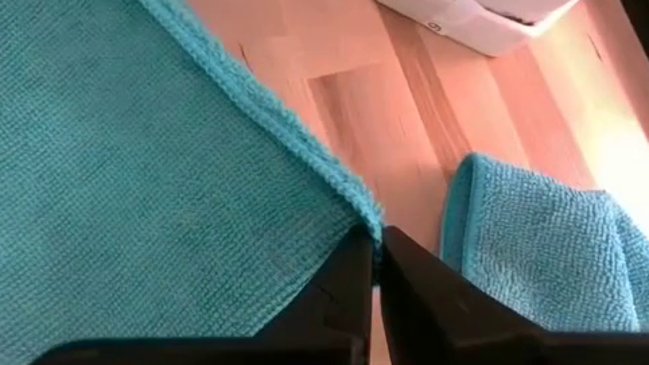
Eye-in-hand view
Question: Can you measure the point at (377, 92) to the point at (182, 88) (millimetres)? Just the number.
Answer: 82

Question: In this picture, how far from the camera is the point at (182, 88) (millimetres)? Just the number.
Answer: 156

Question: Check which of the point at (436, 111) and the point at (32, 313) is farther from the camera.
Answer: point at (436, 111)

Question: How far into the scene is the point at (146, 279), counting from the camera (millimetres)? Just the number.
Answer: 143

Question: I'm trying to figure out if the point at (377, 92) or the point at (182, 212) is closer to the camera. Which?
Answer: point at (182, 212)

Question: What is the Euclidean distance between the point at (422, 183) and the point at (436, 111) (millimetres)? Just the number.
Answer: 35

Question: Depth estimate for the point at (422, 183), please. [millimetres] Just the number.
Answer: 187

